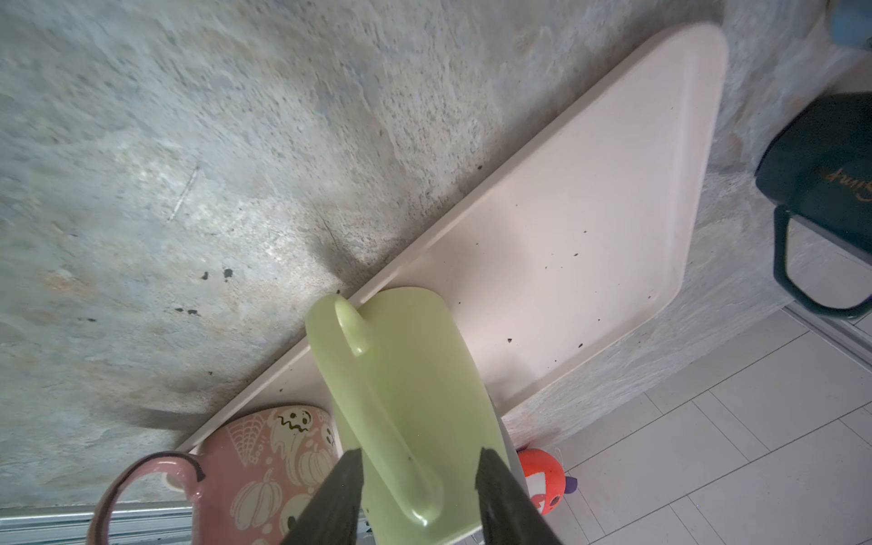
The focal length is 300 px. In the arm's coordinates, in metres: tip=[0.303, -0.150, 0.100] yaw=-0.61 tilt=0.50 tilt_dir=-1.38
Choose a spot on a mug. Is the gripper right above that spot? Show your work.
Mug: at (259, 470)
Spot straight below the gripper: (351, 267)
Error right in the picture ≈ -0.076 m
Error up in the picture ≈ -0.087 m
Picture right, in the arm's axes = (cos(yaw), sin(yaw)) = (cos(-0.61), sin(-0.61)) = (0.820, -0.573)
Picture up, in the arm's axes = (-sin(yaw), cos(yaw)) = (0.573, 0.820)
Move = error right · picture right + error up · picture up = -0.076 · (0.820, -0.573) + (-0.087) · (0.573, 0.820) = (-0.112, -0.028) m
New position = tip + move = (0.303, -0.150) + (-0.112, -0.028) = (0.191, -0.178) m
Length of the move = √((-0.112)² + (-0.028)²) = 0.115 m
Lined up (within 0.02 m)? 0.115 ≥ 0.02, so no
